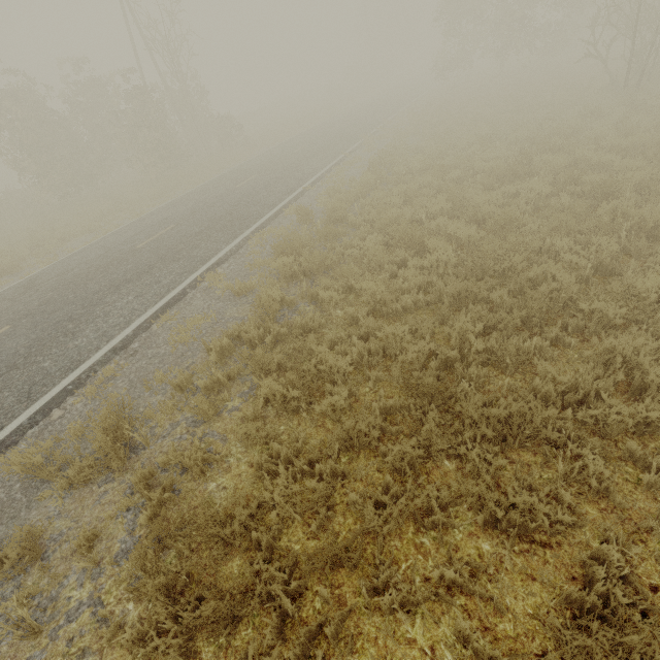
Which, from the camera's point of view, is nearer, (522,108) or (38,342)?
(38,342)

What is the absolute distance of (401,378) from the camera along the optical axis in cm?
471

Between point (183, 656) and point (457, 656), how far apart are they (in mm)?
2264

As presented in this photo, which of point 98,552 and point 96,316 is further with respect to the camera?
point 96,316

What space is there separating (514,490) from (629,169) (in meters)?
9.32

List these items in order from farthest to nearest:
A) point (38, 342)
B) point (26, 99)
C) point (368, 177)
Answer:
point (26, 99) > point (368, 177) > point (38, 342)

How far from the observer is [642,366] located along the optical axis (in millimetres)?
3801

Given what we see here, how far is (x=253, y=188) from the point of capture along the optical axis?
14.1 meters

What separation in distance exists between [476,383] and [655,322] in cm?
254

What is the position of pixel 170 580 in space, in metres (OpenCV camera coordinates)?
(-1.52, 2.39, 3.15)

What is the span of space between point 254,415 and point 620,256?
259 inches

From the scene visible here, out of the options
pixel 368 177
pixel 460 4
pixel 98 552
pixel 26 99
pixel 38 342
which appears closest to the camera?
pixel 98 552

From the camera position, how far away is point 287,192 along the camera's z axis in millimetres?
12828

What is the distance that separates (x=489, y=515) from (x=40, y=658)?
4.31 m

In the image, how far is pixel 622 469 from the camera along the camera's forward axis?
3.39m

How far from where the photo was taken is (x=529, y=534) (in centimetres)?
312

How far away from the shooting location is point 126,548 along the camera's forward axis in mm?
3605

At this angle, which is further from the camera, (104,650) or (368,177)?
(368,177)

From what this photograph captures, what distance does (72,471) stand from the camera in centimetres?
428

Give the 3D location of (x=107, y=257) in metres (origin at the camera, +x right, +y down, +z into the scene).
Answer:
(-7.17, -2.35, 10.65)

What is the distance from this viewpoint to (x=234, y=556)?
11.4ft

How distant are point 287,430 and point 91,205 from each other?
65.6 feet
